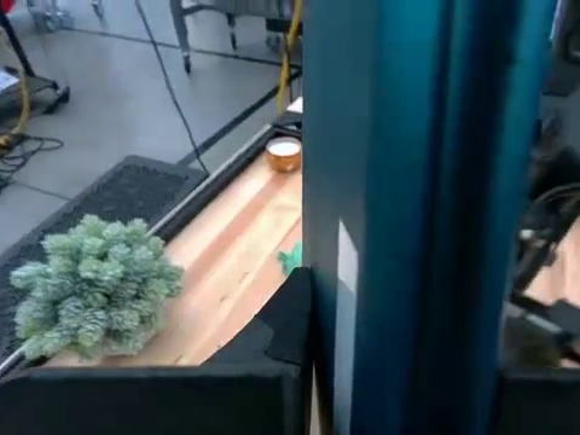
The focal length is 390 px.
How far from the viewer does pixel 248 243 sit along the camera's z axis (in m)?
0.560

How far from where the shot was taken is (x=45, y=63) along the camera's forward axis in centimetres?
327.2

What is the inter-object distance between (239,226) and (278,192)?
9.8 cm

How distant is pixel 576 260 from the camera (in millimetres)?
513

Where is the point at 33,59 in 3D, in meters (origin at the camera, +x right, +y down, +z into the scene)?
(-2.148, -1.319, 3.281)

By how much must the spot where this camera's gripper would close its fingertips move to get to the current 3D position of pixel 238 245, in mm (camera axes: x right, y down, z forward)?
(-84, 20, 447)

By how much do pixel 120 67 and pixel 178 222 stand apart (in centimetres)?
327.5

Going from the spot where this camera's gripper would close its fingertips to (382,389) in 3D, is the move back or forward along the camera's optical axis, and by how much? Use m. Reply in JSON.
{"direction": "back", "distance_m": 0.060}

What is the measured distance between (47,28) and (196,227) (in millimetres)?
4304

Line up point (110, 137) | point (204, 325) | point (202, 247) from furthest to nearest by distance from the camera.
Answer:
point (110, 137) > point (202, 247) > point (204, 325)

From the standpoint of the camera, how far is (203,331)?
0.453m

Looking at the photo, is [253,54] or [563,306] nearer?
[563,306]

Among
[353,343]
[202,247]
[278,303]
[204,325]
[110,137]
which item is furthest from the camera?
[110,137]

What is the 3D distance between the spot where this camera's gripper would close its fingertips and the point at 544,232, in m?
0.238

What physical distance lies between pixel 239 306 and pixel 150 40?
370.6cm

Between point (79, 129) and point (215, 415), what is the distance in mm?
2920

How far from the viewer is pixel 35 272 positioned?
0.351 meters

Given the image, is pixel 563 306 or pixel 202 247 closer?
pixel 563 306

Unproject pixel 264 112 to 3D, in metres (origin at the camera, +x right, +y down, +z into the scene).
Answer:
(-0.169, -0.683, 2.573)

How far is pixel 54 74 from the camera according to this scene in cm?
316.2

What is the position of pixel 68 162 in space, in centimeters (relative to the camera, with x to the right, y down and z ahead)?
(-129.5, -32.1, 229.0)

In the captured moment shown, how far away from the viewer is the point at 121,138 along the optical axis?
244.5 cm

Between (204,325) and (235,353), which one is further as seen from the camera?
(204,325)

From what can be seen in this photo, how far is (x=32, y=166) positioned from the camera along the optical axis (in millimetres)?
2292

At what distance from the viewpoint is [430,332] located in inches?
1.81

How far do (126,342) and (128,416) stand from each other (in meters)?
0.384

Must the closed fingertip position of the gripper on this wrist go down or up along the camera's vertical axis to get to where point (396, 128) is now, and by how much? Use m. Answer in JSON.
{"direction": "up", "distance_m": 0.030}
